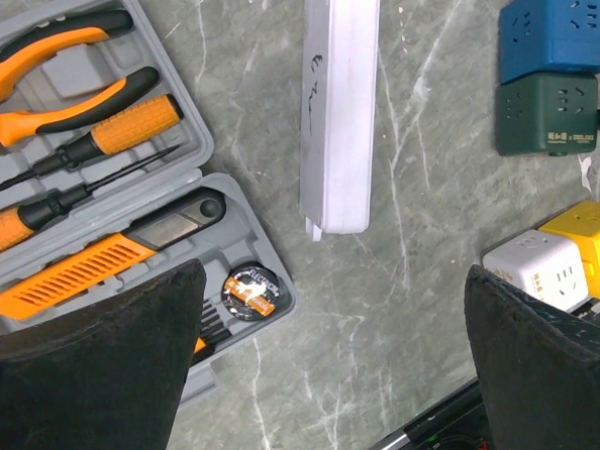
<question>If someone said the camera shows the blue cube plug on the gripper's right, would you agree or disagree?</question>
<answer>Agree.</answer>
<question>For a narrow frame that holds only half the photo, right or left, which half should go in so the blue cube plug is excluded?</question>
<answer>Left.</answer>
